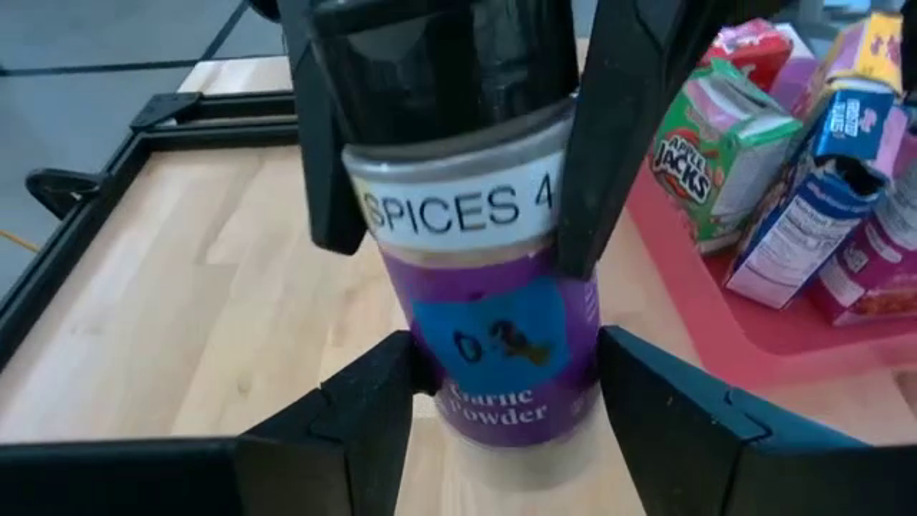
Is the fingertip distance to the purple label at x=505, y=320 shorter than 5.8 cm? Yes
